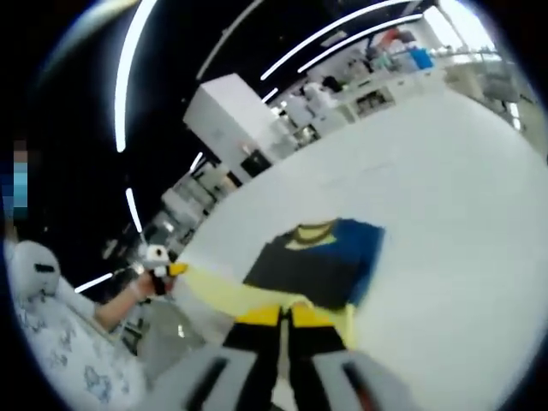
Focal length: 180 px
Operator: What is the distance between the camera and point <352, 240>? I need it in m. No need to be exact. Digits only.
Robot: 0.3
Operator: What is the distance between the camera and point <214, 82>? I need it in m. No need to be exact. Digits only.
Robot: 2.3
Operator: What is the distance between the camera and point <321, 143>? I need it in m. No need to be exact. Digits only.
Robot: 1.0
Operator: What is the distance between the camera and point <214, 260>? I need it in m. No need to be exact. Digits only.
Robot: 0.8
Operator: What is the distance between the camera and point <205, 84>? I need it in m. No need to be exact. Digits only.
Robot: 2.2
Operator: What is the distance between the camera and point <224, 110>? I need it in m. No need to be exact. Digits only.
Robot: 2.4
